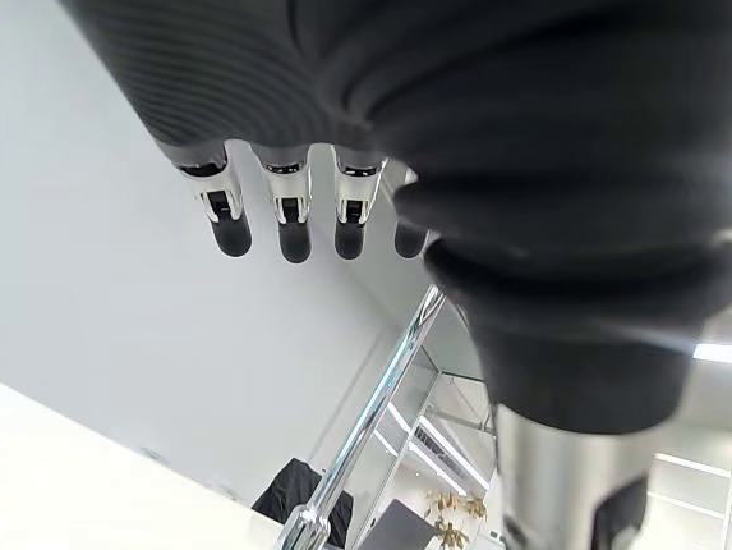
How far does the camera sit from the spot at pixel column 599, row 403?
6.3cm

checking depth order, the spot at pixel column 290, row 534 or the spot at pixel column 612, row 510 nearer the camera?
the spot at pixel column 612, row 510

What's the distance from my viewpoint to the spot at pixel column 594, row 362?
6.0cm

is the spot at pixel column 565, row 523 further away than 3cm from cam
yes

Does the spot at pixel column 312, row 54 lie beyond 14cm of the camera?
no

